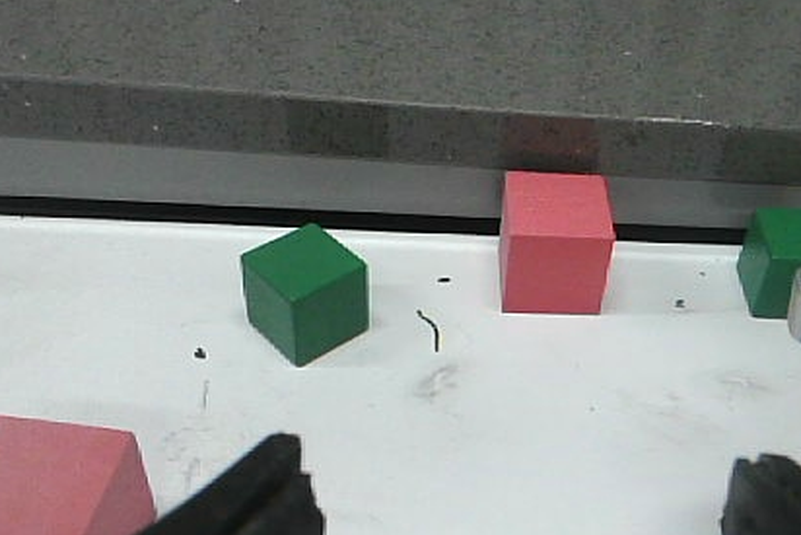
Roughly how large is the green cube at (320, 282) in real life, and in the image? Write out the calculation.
Real size ~ 7.2 cm
Edges: (251, 322), (361, 260)
Size in pixels = sqrt((361 - 251)**2 + (322 - 260)**2) = 126 px
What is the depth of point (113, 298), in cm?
53.8
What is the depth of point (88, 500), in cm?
37.4
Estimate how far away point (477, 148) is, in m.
0.571
